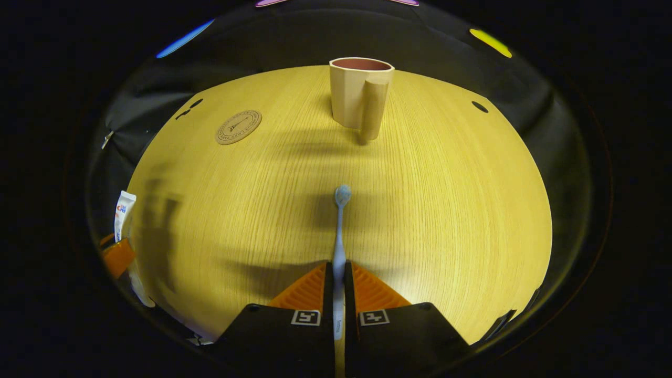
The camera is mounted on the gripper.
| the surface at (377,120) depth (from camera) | 155 millimeters. |
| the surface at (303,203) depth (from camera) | 173 millimeters. |
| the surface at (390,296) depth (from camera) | 85 millimeters. |
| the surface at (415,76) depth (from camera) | 319 millimeters. |
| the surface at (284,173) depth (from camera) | 190 millimeters. |
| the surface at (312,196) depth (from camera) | 177 millimeters. |
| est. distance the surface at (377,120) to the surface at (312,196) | 113 millimeters. |
